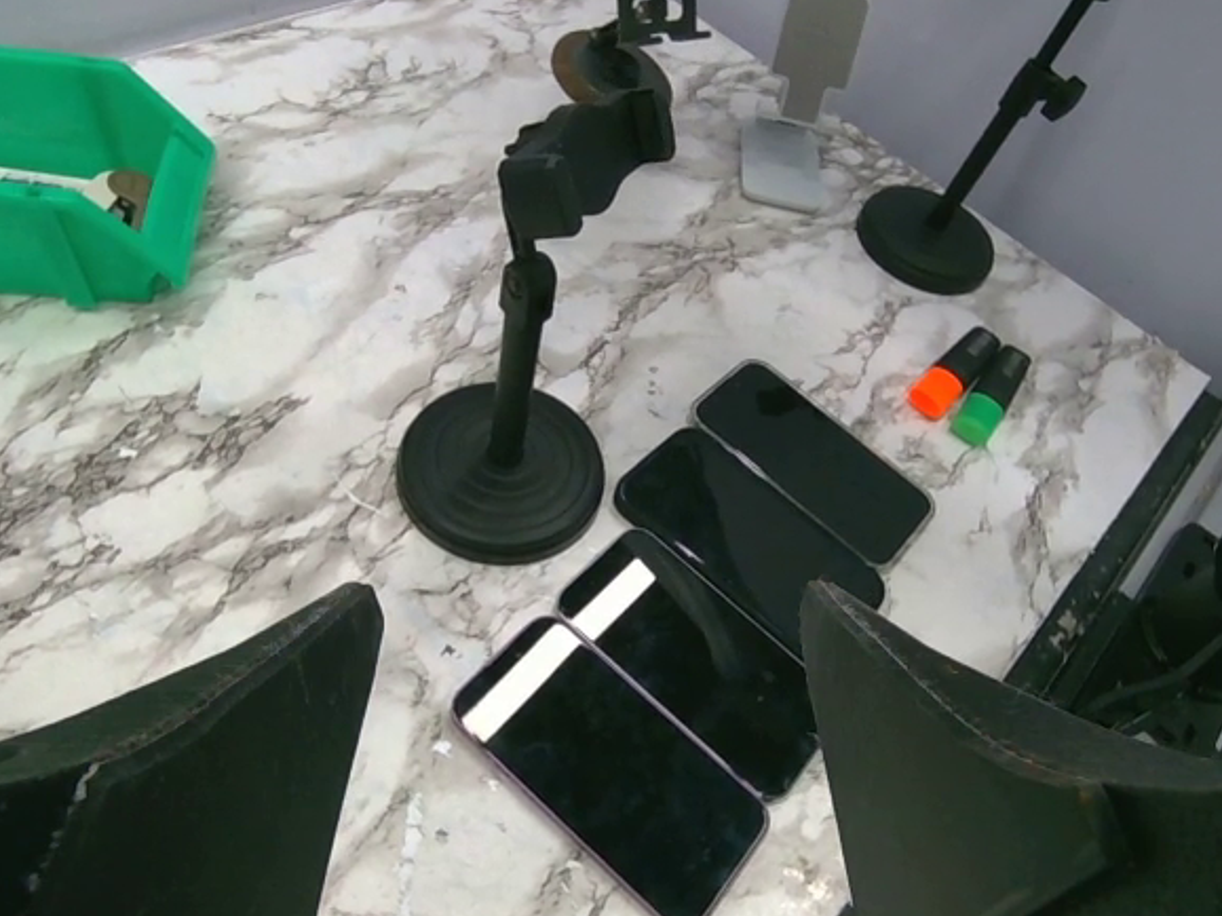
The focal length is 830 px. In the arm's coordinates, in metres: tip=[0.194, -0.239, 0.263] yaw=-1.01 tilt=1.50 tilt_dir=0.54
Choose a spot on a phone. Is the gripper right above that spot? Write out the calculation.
Phone: at (589, 746)
Spot straight below the gripper: (493, 883)
Offset right in the image: about 0.038 m
Offset up in the image: about 0.059 m
Image right, in the arm's axes = (cos(yaw), sin(yaw)) = (cos(-1.01), sin(-1.01)) = (0.532, -0.847)
Image up, in the arm's axes = (-sin(yaw), cos(yaw)) = (0.847, 0.532)
Move = offset right * image right + offset up * image up = 0.038 * (0.532, -0.847) + 0.059 * (0.847, 0.532) = (0.070, -0.001) m
New position = tip + move = (0.194, -0.239) + (0.070, -0.001) = (0.264, -0.240) m
Distance to move = sqrt(0.070^2 + (-0.001)^2) = 0.070 m
Lined up (within 0.02 m)? 0.070 >= 0.02, so no
